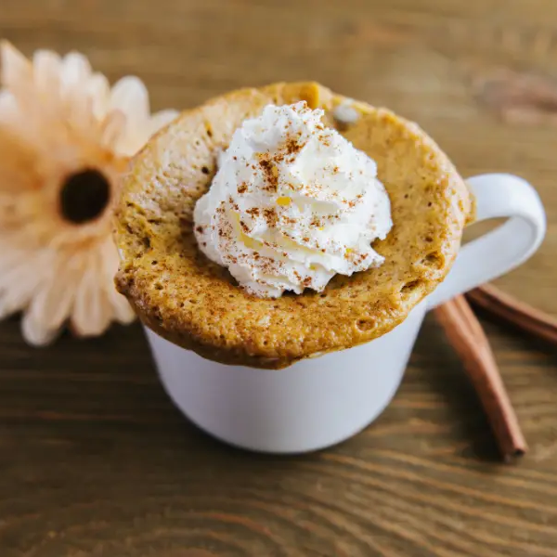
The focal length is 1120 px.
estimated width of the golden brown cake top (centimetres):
8.9
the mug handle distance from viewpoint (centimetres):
30.5
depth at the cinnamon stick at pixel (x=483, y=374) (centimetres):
33.5
